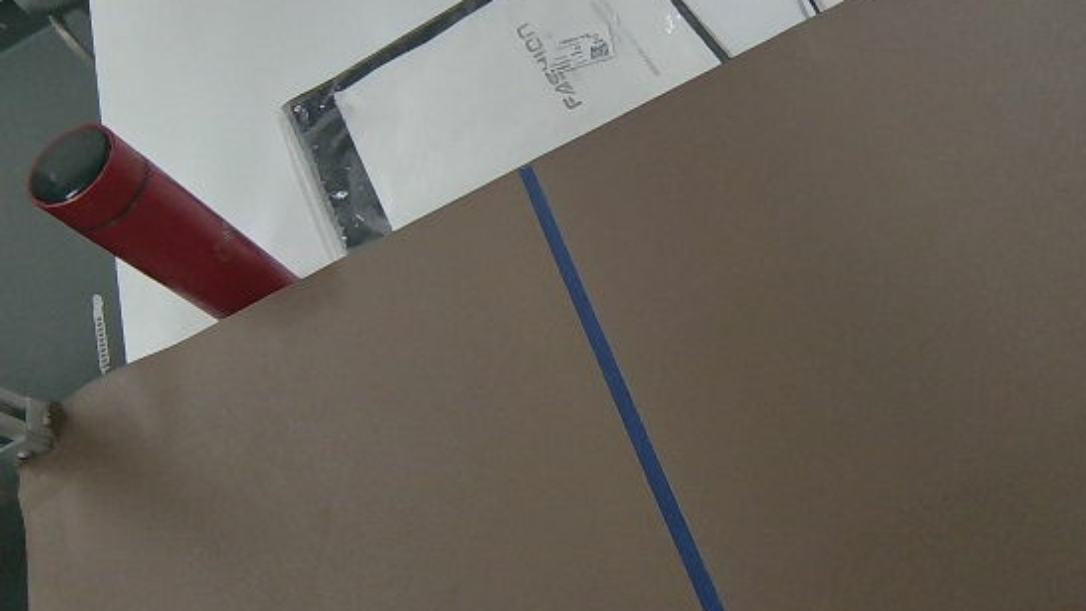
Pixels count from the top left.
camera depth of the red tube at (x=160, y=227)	597 millimetres
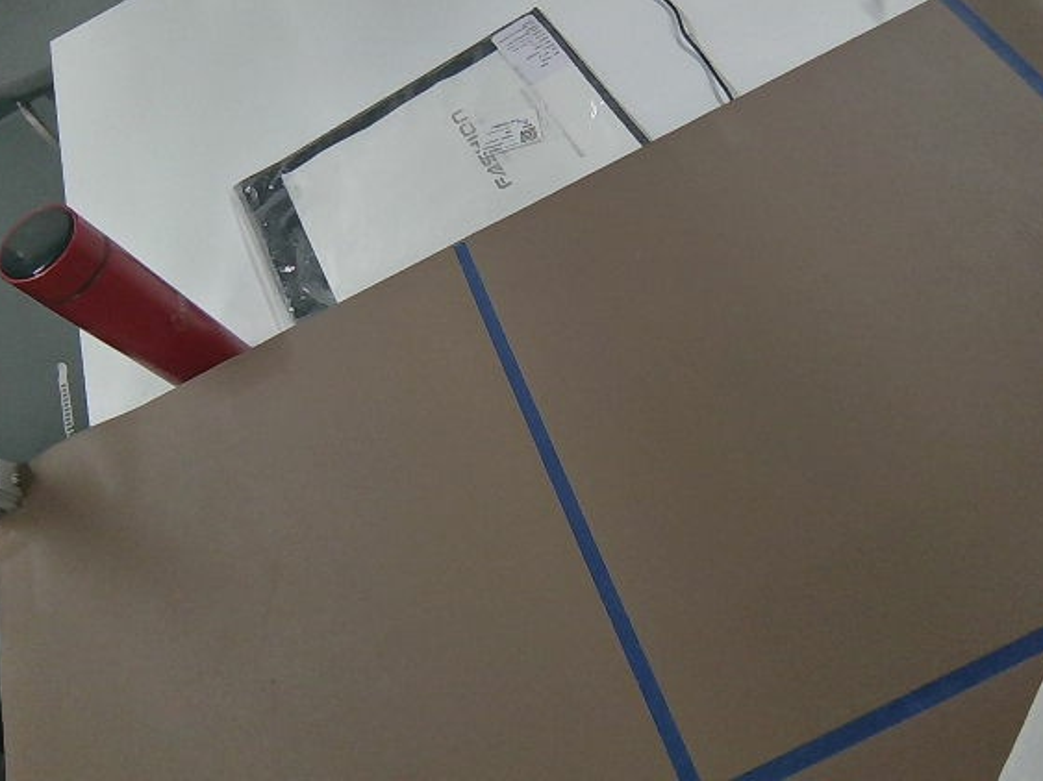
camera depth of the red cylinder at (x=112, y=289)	591 millimetres
